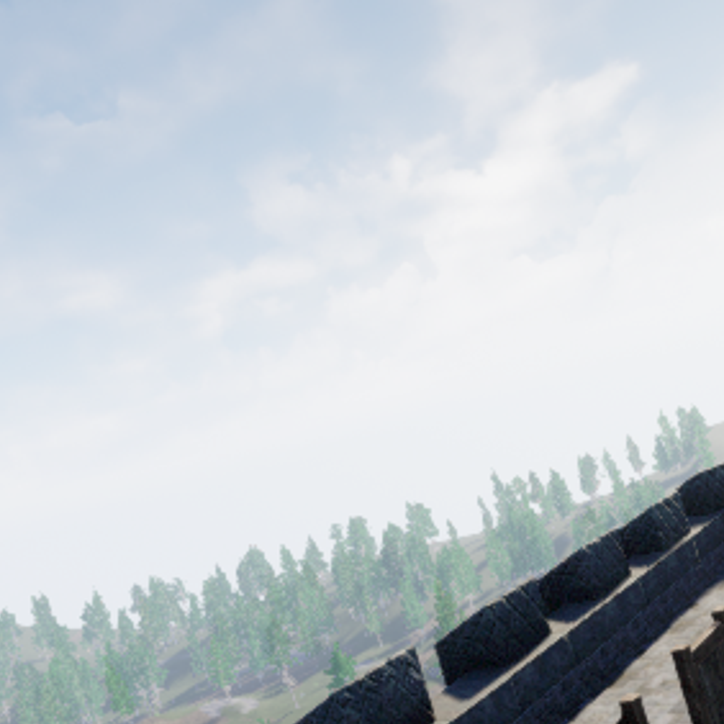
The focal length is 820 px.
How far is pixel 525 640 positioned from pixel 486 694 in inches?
61.5

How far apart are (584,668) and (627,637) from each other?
1.55 meters

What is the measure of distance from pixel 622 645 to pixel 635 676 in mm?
869

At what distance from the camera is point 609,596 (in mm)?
13158

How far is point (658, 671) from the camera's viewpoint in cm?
1195

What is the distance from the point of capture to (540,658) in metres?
11.3

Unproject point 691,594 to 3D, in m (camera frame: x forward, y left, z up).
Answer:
(15.13, -6.50, -4.61)

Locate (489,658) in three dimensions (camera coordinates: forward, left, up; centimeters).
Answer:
(1131, -186, -431)

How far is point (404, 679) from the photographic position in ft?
32.0

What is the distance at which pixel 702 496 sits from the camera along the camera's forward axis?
1748cm

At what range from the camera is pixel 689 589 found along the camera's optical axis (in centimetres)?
1512

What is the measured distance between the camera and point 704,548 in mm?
16043

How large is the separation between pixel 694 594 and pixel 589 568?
3.51m

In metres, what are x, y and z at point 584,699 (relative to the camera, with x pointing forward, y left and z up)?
(11.72, -3.39, -5.16)

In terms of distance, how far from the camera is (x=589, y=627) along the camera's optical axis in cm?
1232

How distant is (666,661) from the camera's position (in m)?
12.3
